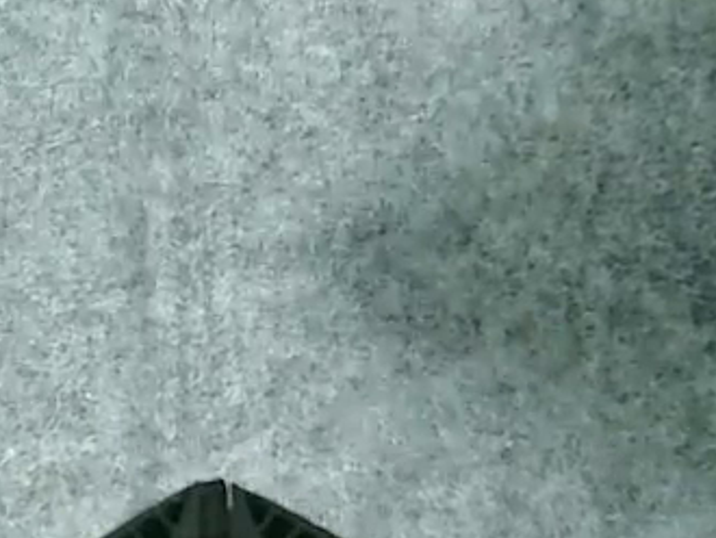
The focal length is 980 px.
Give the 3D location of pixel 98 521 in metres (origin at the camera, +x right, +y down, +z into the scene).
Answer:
(-0.049, 0.048, 0.179)

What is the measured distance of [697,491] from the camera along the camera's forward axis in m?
0.173

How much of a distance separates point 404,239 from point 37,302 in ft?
0.228

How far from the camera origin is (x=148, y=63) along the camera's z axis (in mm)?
179

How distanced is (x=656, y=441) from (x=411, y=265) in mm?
52

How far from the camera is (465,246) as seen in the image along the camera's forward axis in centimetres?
17.6

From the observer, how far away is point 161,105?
179mm

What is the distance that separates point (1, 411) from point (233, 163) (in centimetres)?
6.4

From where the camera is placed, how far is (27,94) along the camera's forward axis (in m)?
0.181

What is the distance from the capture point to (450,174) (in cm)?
17.6

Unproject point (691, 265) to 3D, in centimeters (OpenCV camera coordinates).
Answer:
(5.7, 0.0, 17.3)

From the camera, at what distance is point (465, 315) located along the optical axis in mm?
176

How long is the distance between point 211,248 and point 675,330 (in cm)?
8.3

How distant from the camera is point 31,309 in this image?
181 millimetres

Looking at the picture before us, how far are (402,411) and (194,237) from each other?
0.049 m

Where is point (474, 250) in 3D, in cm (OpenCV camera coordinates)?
(2.0, -0.3, 17.6)

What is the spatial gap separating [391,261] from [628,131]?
1.80 inches

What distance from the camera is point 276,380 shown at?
0.178 meters
